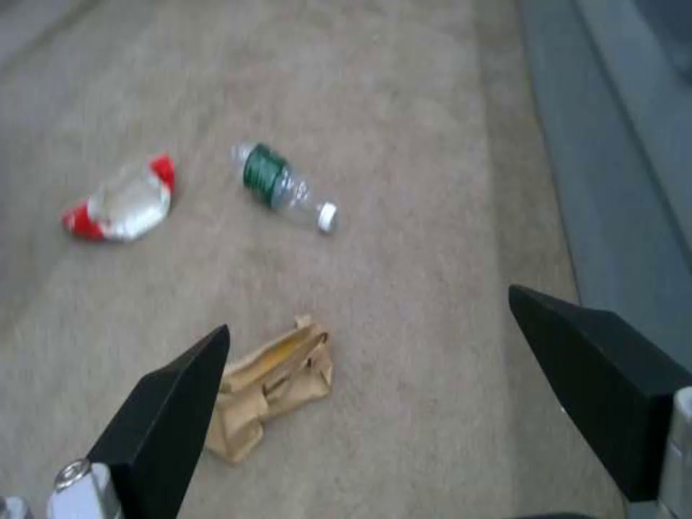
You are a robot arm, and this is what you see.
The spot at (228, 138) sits 63.7 cm from the camera.
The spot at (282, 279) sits 49.3 cm from the camera.
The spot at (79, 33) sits 77.6 cm from the camera.
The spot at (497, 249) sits 56.0 cm from the camera.
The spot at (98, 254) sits 48.7 cm from the camera.
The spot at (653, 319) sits 35.5 cm from the camera.
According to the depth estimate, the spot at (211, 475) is 36.2 cm from the camera.
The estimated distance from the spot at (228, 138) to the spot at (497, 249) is 48.1 cm.
